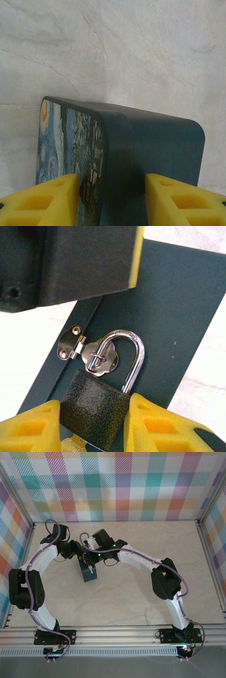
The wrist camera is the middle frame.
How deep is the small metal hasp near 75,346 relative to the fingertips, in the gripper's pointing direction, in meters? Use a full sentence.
In the gripper's forward direction, the gap from the tips to the small metal hasp near 75,346 measures 0.030 m.

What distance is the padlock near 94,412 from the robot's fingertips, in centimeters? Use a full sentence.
From the end effector fingertips to the padlock near 94,412 it is 0.4 cm.

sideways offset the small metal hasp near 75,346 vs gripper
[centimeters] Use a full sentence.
The sideways correction needed to align the end effector with the small metal hasp near 75,346 is 1.0 cm to the left.

